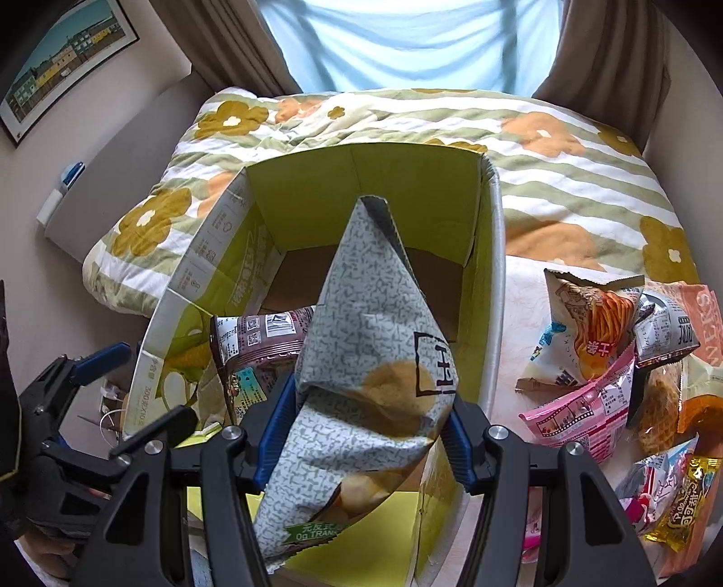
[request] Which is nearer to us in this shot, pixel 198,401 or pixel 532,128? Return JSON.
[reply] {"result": "pixel 198,401"}
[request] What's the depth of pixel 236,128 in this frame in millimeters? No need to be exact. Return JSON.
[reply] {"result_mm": 829}
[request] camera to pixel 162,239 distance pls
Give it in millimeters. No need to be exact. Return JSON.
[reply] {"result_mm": 641}
